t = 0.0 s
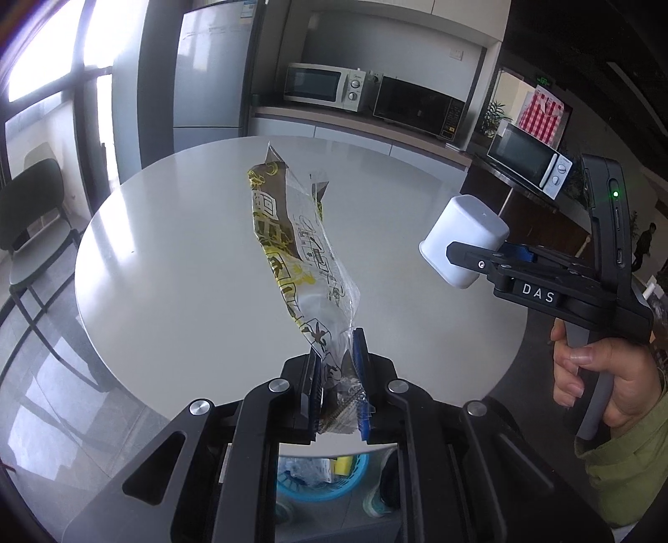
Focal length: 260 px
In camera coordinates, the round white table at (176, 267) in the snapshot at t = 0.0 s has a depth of 0.233 m.
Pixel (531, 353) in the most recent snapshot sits 1.160 m from the camera.
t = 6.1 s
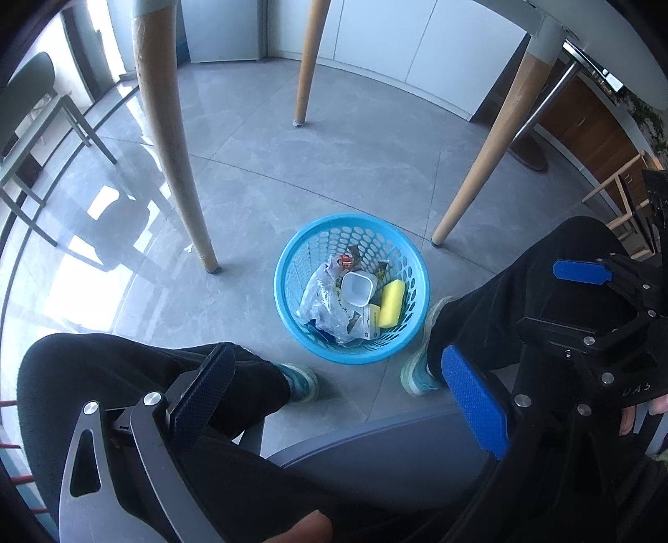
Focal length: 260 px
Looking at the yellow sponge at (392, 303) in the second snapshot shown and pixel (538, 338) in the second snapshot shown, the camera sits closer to pixel (538, 338) in the second snapshot shown.
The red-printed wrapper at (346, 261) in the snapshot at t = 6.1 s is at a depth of 0.528 m.
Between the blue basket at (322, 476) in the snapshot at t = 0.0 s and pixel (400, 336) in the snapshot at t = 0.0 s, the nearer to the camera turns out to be pixel (400, 336) in the snapshot at t = 0.0 s.
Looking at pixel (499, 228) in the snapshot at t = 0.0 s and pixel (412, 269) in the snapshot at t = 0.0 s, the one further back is pixel (412, 269) in the snapshot at t = 0.0 s.
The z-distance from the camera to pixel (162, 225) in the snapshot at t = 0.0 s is 0.279 m.
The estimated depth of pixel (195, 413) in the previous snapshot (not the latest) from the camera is 0.063 m.
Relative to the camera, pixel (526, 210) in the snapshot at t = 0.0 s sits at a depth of 1.485 m.
